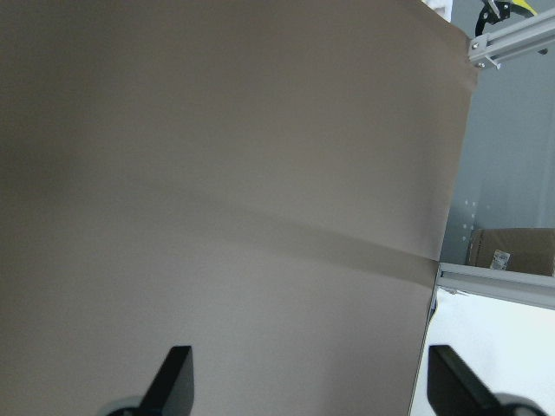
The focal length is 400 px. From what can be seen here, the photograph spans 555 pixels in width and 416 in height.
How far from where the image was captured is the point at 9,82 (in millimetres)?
330

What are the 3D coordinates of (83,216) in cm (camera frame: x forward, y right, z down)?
(35.8, -17.4, 0.9)

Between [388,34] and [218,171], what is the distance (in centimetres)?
31.7

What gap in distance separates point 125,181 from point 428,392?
1.052 feet

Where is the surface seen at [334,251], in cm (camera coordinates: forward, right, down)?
(50.5, 7.0, 5.7)

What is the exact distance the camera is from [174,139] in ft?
1.311

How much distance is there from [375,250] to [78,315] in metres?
0.361

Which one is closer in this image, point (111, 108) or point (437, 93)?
point (111, 108)

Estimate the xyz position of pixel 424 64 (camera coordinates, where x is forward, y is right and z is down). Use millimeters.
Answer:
(586, 213, -208)

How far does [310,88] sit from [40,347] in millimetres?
386

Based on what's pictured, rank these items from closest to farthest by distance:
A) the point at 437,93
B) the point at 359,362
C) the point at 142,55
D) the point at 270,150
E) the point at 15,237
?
the point at 15,237 < the point at 142,55 < the point at 270,150 < the point at 359,362 < the point at 437,93

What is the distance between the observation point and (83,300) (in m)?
0.358

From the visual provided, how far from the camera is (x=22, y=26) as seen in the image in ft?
1.097

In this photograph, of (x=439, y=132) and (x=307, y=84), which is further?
(x=439, y=132)

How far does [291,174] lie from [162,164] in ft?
0.496

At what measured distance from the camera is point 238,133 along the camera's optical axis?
436 millimetres

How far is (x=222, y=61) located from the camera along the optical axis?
42.8cm

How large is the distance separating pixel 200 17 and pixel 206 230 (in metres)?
0.222

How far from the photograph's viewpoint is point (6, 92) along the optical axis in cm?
32.8

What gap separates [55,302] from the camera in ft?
1.140

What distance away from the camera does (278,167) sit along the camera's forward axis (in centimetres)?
46.2

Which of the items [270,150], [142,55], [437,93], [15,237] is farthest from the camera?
[437,93]

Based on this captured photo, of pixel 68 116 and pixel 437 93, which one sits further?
pixel 437 93
